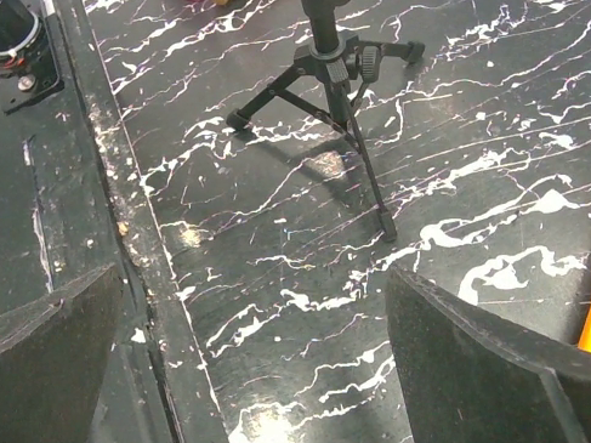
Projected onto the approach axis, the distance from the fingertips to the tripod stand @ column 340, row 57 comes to 17 centimeters.
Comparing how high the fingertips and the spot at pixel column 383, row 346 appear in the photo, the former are higher.
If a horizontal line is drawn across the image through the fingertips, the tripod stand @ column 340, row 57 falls above it.
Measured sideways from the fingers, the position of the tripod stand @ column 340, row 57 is 5 centimeters right.
